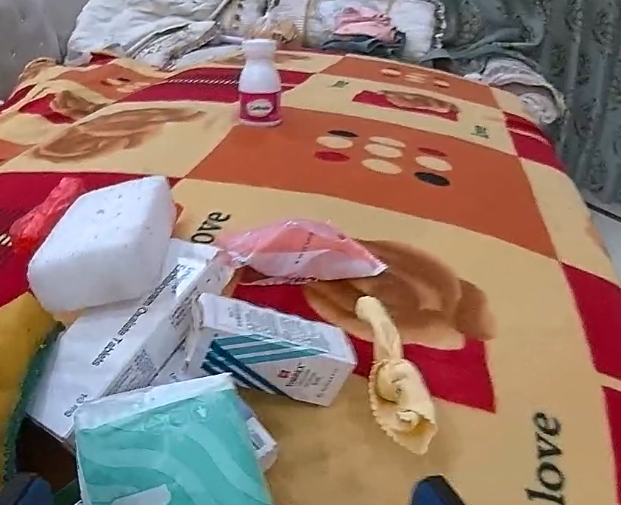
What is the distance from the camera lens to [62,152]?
457mm

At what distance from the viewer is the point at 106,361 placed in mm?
169

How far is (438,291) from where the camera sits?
11.30 inches

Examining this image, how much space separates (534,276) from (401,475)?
0.21m

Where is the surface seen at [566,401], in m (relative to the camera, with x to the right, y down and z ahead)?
(0.150, 0.073, 0.220)

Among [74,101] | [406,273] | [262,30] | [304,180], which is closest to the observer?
[406,273]

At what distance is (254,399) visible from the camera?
20.2cm

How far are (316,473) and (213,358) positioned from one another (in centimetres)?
6.5

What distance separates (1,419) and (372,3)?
5.617 ft

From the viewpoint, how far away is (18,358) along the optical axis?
154mm

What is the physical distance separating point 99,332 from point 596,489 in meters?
0.25

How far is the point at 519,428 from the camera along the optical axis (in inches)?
7.98

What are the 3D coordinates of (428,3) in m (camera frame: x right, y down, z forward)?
(0.472, -0.942, 1.480)

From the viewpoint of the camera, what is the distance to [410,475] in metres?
0.18

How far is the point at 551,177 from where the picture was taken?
20.11 inches

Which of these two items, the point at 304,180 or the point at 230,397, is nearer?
the point at 230,397

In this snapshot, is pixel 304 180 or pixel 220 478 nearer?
pixel 220 478

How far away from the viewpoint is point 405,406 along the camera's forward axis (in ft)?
0.60

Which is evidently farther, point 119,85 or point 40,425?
point 119,85

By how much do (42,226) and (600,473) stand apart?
34.3 centimetres

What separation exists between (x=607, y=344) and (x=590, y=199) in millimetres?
1959

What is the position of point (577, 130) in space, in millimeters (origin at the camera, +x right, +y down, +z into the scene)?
(1223, -611, 1764)

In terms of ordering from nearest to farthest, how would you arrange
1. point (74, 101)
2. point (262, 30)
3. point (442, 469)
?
1. point (442, 469)
2. point (74, 101)
3. point (262, 30)
